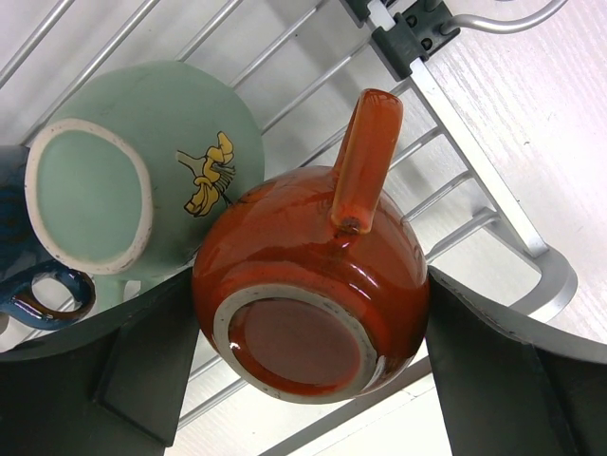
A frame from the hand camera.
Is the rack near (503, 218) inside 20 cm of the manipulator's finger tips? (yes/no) Yes.
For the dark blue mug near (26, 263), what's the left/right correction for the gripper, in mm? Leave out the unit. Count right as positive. -115
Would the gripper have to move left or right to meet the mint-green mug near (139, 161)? left
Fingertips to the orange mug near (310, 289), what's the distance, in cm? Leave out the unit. 5.4
